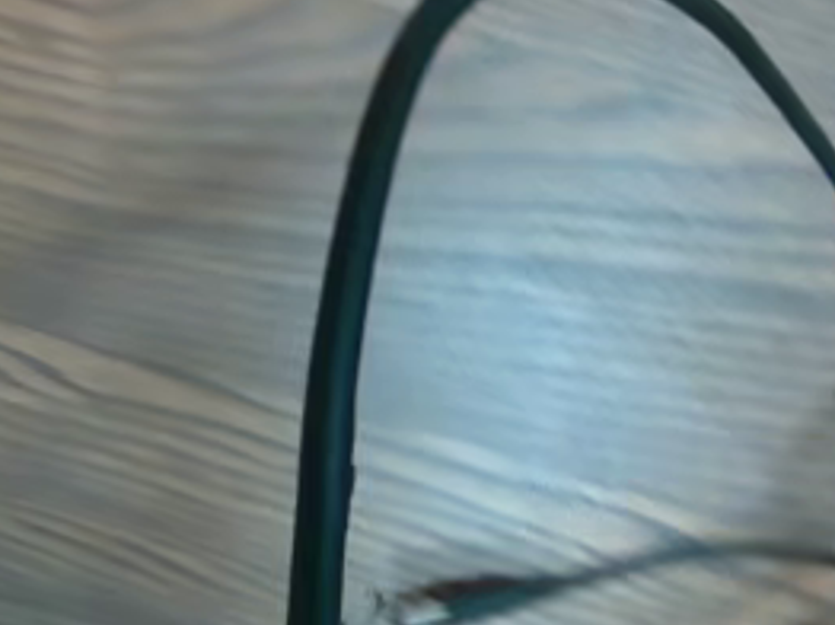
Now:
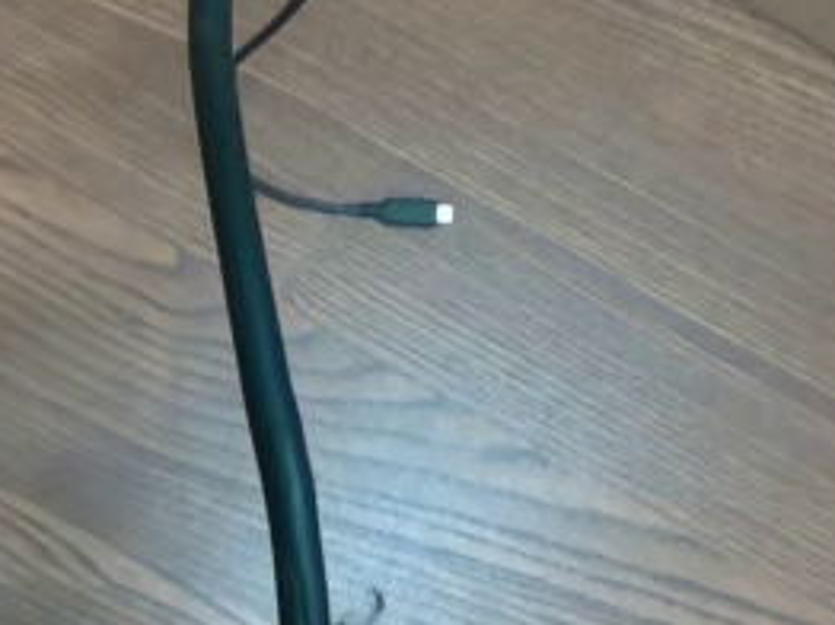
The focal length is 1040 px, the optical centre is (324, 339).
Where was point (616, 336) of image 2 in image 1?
out of view
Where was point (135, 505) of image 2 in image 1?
[97, 285]
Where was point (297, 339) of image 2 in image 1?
[272, 7]
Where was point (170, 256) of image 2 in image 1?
out of view
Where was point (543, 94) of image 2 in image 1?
out of view
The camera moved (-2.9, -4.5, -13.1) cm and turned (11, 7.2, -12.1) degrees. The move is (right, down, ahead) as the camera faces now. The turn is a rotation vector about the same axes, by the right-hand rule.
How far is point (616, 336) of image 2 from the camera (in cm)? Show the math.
Match in image 1: out of view, so can't triangulate
Depth ≈ 48.0 cm
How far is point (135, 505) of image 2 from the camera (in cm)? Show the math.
Match in image 1: (97, 285)
Lens distortion: small
With the camera's turn undone = (97, 285) rotated by (-11, -7.2, 12.1) degrees = (-49, 423)
Parallax in x = -49 − 135 = -184 px
Pixels from centre = -49 − 324 = -373 px
Depth = (focal length × move right − pixels from centre × move ahead) / parallax = (1040 × (-2.9) − (-373) × (-13.1)) / (-184) = (-3016 − 4886.3) / (-184) = -7902.3 / (-184) = 42.9 cm
